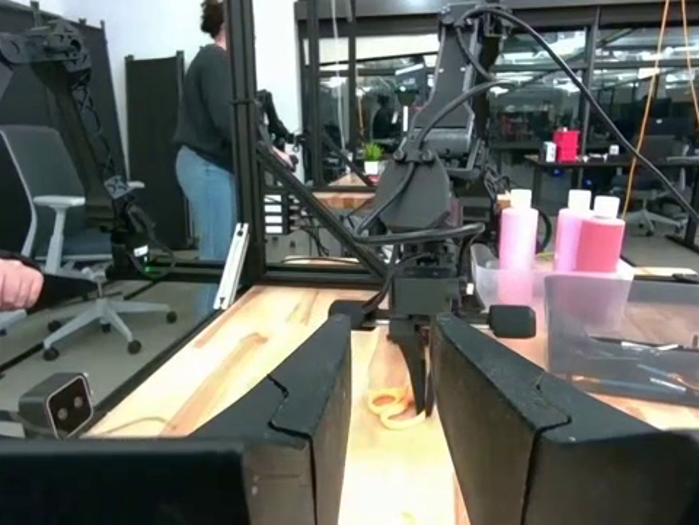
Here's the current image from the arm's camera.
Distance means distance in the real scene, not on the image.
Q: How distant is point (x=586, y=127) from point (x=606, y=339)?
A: Roughly 3.75 meters
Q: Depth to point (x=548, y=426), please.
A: Roughly 0.06 meters
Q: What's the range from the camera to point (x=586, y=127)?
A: Roughly 3.77 meters
